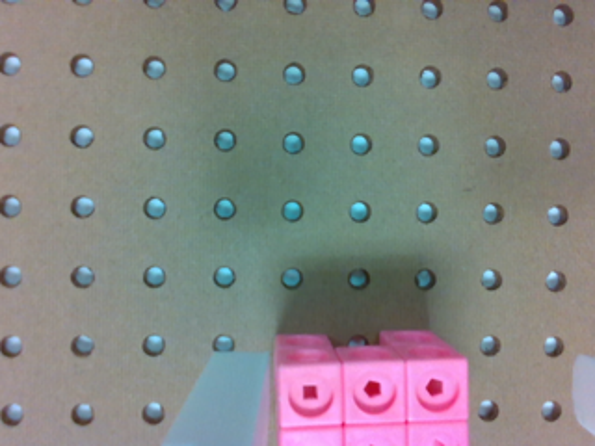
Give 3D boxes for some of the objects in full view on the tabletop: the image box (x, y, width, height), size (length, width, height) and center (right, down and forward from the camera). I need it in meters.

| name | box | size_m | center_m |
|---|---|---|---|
| pink plastic block | [275, 334, 67, 93] | [0.021, 0.020, 0.039] | [0.002, 0.051, 0.195] |
| pink plastic block | [390, 338, 79, 84] | [0.021, 0.020, 0.040] | [0.042, 0.050, 0.197] |

